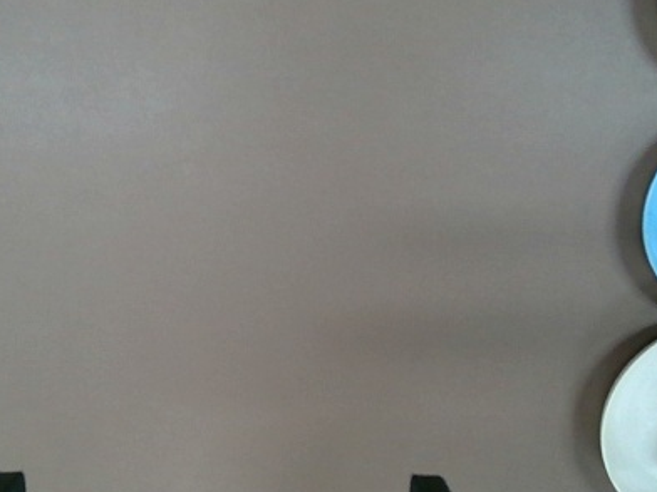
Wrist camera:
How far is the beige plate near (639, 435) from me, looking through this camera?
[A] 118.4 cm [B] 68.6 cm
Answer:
B
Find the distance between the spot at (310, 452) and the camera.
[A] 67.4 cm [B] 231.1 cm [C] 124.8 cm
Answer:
A
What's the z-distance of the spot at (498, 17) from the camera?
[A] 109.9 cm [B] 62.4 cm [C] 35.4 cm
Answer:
B
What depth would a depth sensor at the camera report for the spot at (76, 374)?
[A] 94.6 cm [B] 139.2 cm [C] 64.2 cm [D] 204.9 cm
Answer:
C
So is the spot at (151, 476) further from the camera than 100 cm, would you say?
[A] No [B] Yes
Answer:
A
